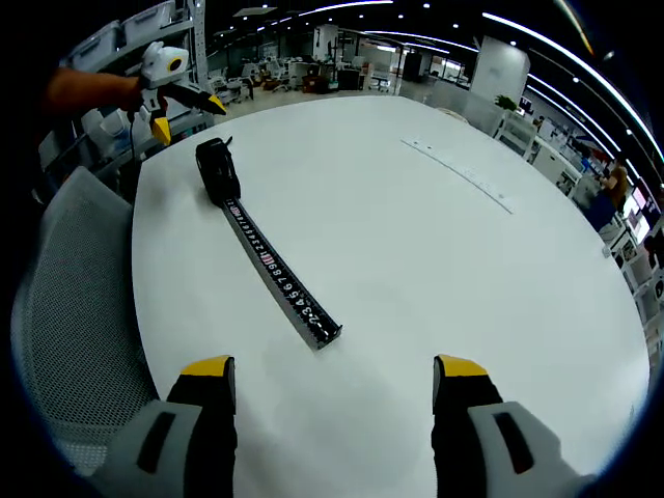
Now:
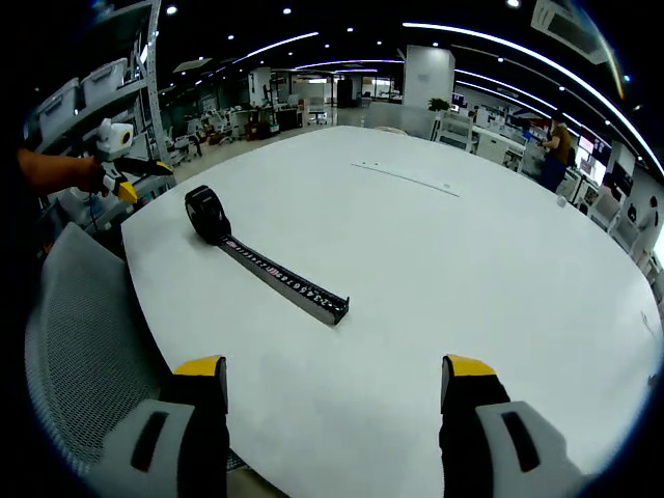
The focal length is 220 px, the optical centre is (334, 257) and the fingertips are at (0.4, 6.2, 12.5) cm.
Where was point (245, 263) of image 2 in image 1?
[242, 238]
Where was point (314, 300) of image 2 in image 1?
[303, 313]
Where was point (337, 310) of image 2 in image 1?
[326, 334]
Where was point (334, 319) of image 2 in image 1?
[319, 344]
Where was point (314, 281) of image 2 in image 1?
[308, 289]
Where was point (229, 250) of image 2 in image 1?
[231, 218]
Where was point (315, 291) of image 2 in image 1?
[307, 300]
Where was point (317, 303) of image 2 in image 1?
[305, 319]
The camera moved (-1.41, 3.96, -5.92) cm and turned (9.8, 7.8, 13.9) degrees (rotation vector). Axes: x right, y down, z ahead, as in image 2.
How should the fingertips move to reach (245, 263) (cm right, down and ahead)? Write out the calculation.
In image 1: (242, 238)
Lens distortion: small
Without the rotation = (242, 238) rotated by (-9.8, -7.8, -13.9) degrees = (206, 304)
Parallax in y = 304 − 263 = 41 px
Pixels from centre = 304 − 257 = 47 px
Depth = (focal length × move down − pixels from centre × move ahead) ÷ parallax = (220 × 3.96 − 47 × (-5.92)) ÷ 41 = (871.2 − (-278.24)) ÷ 41 = 1149.44 ÷ 41 = 28.0 cm
Right of the camera ≈ -12.0 cm
Down from the camera ≈ 0.8 cm
From the fingertips = (right, down, depth) − fingertips = (-12.0, 0.8, 28.0) − (0.4, 6.2, 12.5) = (-12.4, -5.4, 15.5) cm
Is that point where the fingertips would close? no
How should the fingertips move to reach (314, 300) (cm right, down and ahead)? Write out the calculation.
In image 1: (303, 313)
Lens distortion: small
Without the rotation = (303, 313) rotated by (-9.8, -7.8, -13.9) degrees = (290, 367)
Parallax in y = 367 − 300 = 67 px
Pixels from centre = 367 − 257 = 110 px
Depth = (focal length × move down − pixels from centre × move ahead) ÷ parallax = (220 × 3.96 − 110 × (-5.92)) ÷ 67 = (871.2 − (-651.2)) ÷ 67 = 1522.4 ÷ 67 = 22.7 cm
Right of the camera = (x − centre x) × depth ÷ focal length = (314 − 334) × 22.7 ÷ 220 = -2.1 cm
Down from the camera = (y − centre y) × depth ÷ focal length = (300 − 257) × 22.7 ÷ 220 = 4.4 cm
From the fingertips = (right, down, depth) − fingertips = (-2.1, 4.4, 22.7) − (0.4, 6.2, 12.5) = (-2.5, -1.8, 10.2) cm
Is that point where the fingertips would close? no
